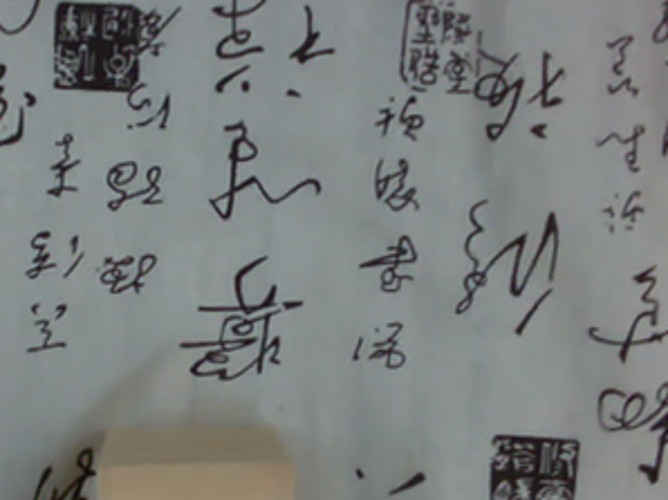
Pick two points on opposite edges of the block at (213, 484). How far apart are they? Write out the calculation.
Actual size ≈ 6.1 cm
Edge pixels: (97, 484), (294, 484)
Size in pixels = 294 - 97 = 197 px
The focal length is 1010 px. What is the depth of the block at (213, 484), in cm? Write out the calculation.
Depth = focal length · actual size / size in pixels = 1010 · 6.1 / 197 = 31.3 cm
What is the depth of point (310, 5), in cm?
35.5
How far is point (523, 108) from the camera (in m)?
0.355
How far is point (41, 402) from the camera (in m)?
0.360
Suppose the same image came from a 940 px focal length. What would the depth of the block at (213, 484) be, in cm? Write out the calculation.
Depth = focal length · actual size / size in pixels = 940 · 6.1 / 197 = 29.1 cm
